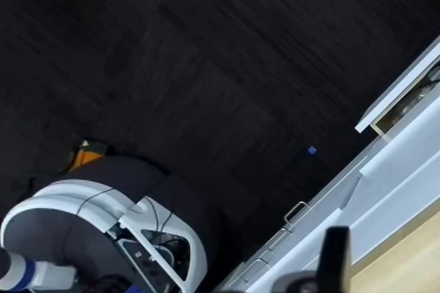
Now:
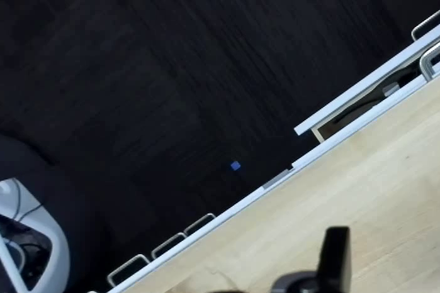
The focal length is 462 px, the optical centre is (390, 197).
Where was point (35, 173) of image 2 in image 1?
[160, 186]
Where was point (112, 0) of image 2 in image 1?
[174, 27]
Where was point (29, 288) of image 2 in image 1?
[183, 278]
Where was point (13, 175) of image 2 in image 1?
[144, 193]
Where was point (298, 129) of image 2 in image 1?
[358, 127]
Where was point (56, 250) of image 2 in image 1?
[193, 246]
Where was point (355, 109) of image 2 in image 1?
[406, 96]
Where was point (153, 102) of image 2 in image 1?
[231, 108]
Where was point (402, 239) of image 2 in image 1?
out of view
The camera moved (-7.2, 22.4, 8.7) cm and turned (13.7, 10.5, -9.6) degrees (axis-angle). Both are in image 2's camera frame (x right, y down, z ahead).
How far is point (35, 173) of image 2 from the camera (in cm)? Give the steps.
Same point in image 1: (160, 186)
Lens distortion: small
Corrected for the turn = (160, 186) rotated by (-13.7, -10.5, 9.6) degrees = (34, 251)
Parallax in y = 251 − 173 = 78 px
Pixels from centre = 251 − 197 = 54 px
Depth = (focal length × move down − pixels from centre × move ahead) ÷ parallax = (462 × 22.4 − 54 × 8.7) ÷ 78 = (10348.8 − 469.8) ÷ 78 = 9879 ÷ 78 = 126.7 cm
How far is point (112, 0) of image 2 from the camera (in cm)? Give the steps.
Same point in image 1: (174, 27)
Lens distortion: small
Corrected for the turn = (174, 27) rotated by (-13.7, -10.5, 9.6) degrees = (105, 92)
Parallax in y = 92 − 0 = 92 px
Pixels from centre = 92 − 197 = -105 px
Depth = (focal length × move down − pixels from centre × move ahead) ÷ parallax = (462 × 22.4 − (-105) × 8.7) ÷ 92 = (10348.8 − (-913.5)) ÷ 92 = 11262.3 ÷ 92 = 122.4 cm
